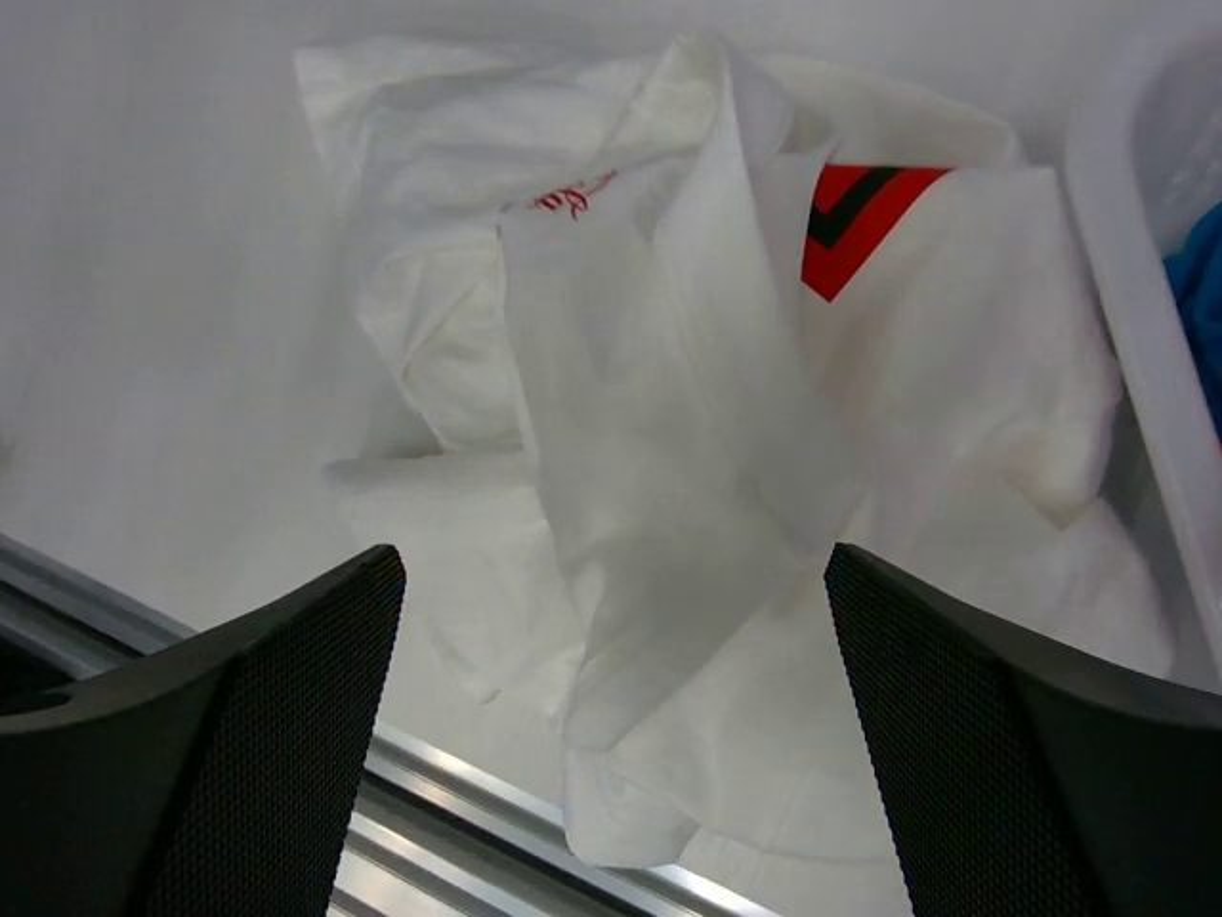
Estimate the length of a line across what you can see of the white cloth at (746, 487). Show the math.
True span ≈ 25.2 cm
Opposite edges: (701, 40), (783, 852)
Span in pixels = √((783 - 701)² + (852 - 40)²) = 816 px
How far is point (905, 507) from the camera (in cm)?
18.1
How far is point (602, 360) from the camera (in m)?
0.169
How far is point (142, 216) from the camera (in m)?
0.377
